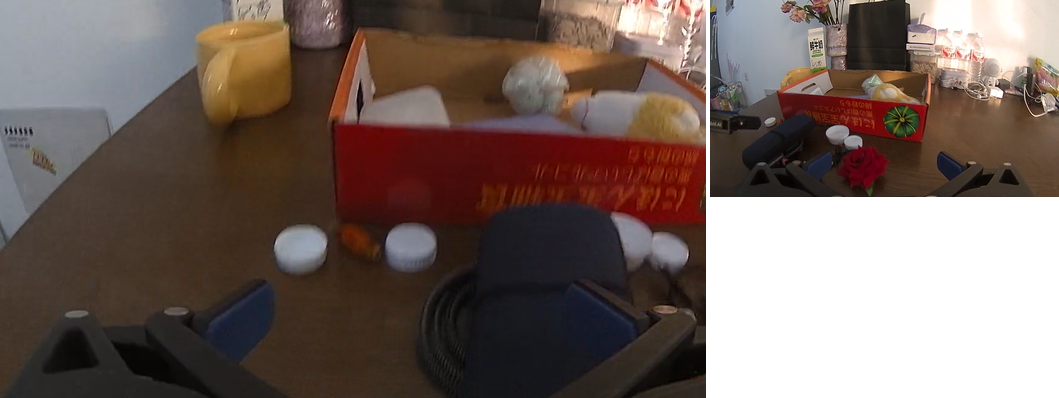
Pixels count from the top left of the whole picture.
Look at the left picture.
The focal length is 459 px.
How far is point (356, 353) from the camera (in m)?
0.202
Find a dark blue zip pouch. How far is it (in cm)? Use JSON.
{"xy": [547, 283], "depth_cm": 18.7}
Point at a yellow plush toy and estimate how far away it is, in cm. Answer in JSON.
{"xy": [650, 116], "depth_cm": 31.4}
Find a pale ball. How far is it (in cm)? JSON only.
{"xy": [534, 82], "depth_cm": 41.9}
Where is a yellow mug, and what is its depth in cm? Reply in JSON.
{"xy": [243, 76], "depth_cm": 39.2}
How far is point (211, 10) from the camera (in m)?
0.707
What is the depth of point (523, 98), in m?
0.426
